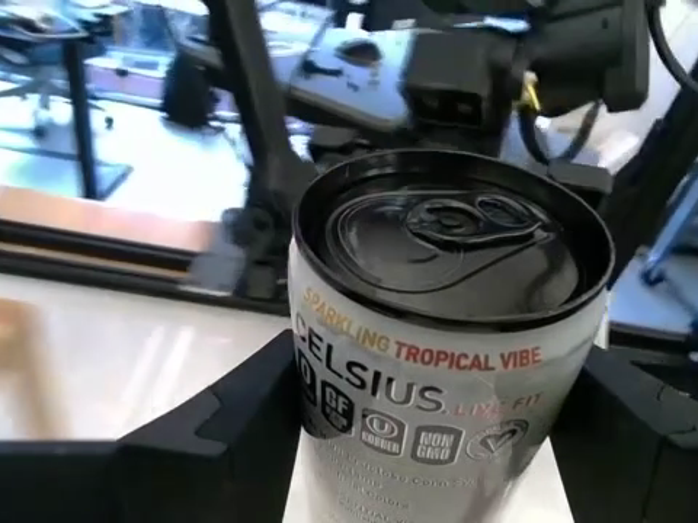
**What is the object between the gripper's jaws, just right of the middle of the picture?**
A drink can

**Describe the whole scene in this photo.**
A robot gripper with black jaws holds an unopened white Celsius can with a black lid above a pale surface. Behind it are black robotic arm parts and cables. Further back, a bright, blurry room with a desk and a wheeled chair can be seen.

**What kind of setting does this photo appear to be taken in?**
It appears to be a bright indoor workspace, such as an office or lab, with robotic equipment.

**is the held can @ [448, 334] more distant from the lens than pixel [57, 432]
Reply YES or NO.**
NO

**Next, the distance between pixel [320, 259] and the held can @ [448, 334]. Report lengths in mm. Roughly is fine. Digits only.**
24

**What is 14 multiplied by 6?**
14 multiplied by 6 is 84.

**How far off is pixel [396, 268] from whoever took this picture in mm? Roughly is fine. Digits only.**
74

